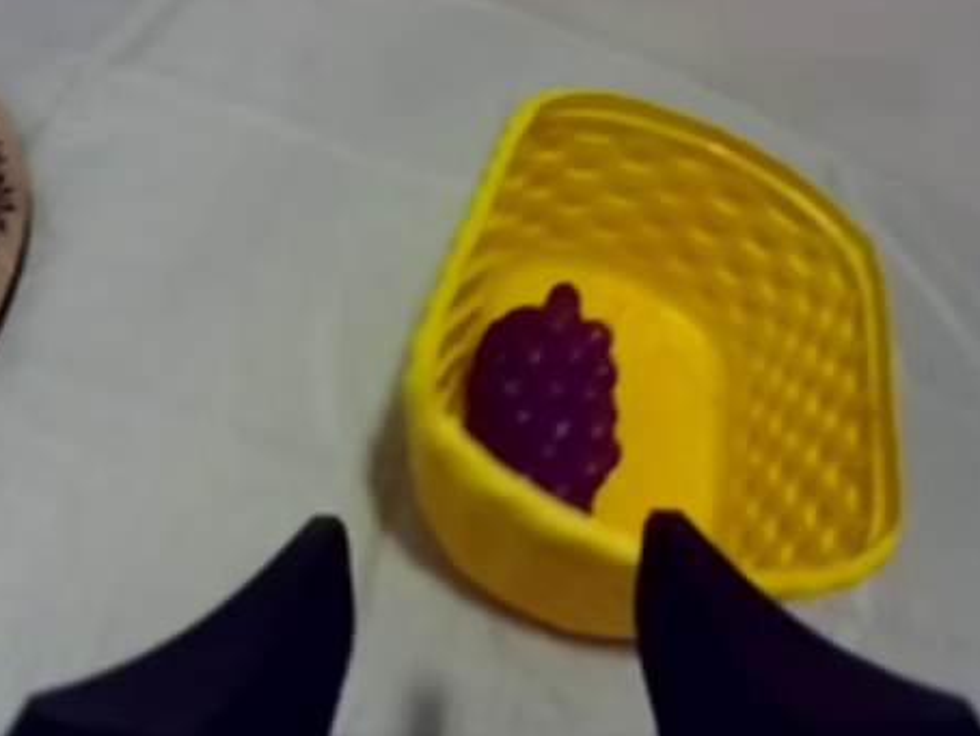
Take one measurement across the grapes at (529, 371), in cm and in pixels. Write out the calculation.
Real size ≈ 6.3 cm
Endpoints: (480, 343), (617, 421)
Size in pixels = sqrt((617 - 480)^2 + (421 - 343)^2) = 158 px
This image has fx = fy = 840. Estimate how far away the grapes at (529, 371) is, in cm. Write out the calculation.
Depth = focal length * real size / size in pixels = 840 * 6.3 / 158 = 33.5 cm
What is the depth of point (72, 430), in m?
0.296
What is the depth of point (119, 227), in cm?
35.5
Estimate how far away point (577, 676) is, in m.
0.308
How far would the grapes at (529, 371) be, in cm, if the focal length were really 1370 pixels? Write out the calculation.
Depth = focal length * real size / size in pixels = 1370 * 6.3 / 158 = 54.6 cm
